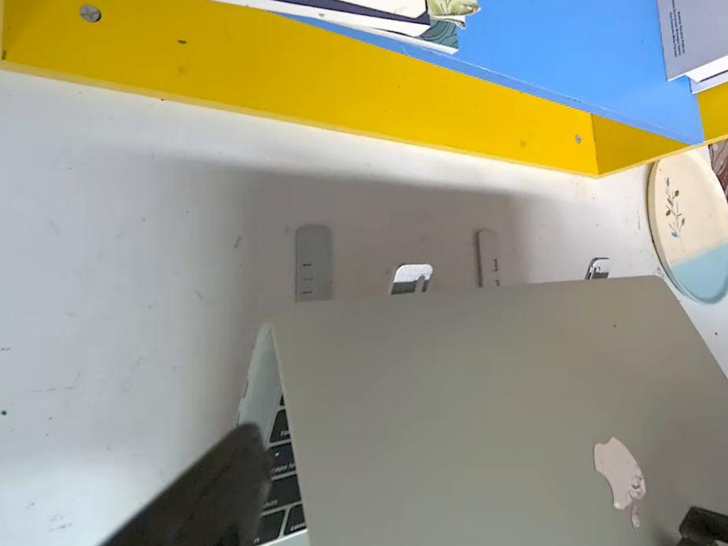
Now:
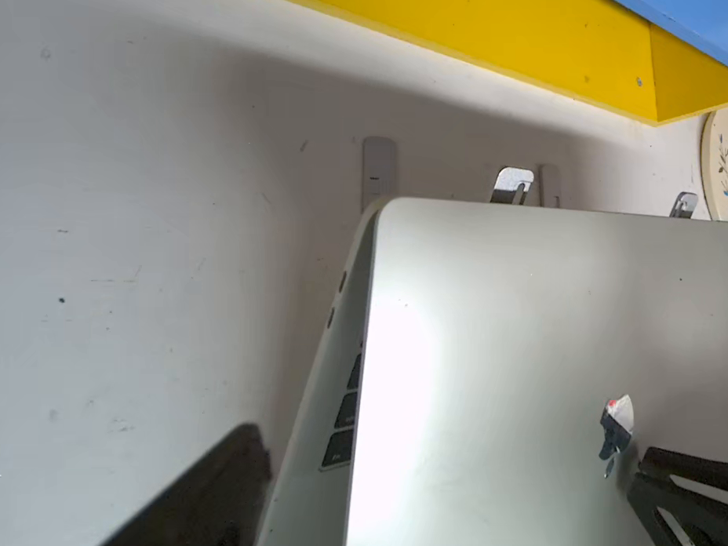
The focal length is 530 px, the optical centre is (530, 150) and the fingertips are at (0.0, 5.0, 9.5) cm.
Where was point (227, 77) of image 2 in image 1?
[161, 189]
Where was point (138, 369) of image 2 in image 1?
[77, 469]
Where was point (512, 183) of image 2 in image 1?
[412, 276]
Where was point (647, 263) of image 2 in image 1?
[567, 325]
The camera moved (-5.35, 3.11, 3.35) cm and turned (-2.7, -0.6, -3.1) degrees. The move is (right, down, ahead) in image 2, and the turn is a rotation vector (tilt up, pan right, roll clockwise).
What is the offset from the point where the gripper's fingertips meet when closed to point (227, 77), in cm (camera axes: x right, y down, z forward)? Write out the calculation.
In image 1: (161, 189)
Lens distortion: small, but non-square pixels can throw off triangulation
Estimated depth ≈ 28.5 cm
Right of the camera ≈ -16.4 cm
Down from the camera ≈ -3.7 cm
Offset = (right, down, depth) - fingertips = (-16.4, -3.7, 28.5) - (0.0, 5.0, 9.5) = (-16.4, -8.7, 19.0) cm
If I closed now, would that point be between the fingertips? no
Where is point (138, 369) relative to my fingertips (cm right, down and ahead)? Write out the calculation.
In image 1: (77, 469)
Lens distortion: small
With the camera's turn undone = (77, 469) rotated by (2.7, 0.6, 3.1) degrees = (82, 410)
Parallax in x = 82 - 138 = -56 px
Pixels from centre = 82 - 530 = -448 px
Depth = (focal length * move right - pixels from centre * move ahead) / parallax = (530 * (-5.35) - (-448) * 3.35) / (-56) = (-2835.5 - (-1500.8)) / (-56) = -1334.7 / (-56) = 23.8 cm
Right of the camera ≈ -17.6 cm
Down from the camera ≈ 9.2 cm
Offset = (right, down, depth) - fingertips = (-17.6, 9.2, 23.8) - (0.0, 5.0, 9.5) = (-17.6, 4.2, 14.3) cm
If I closed now, would that point be between the fingertips? no
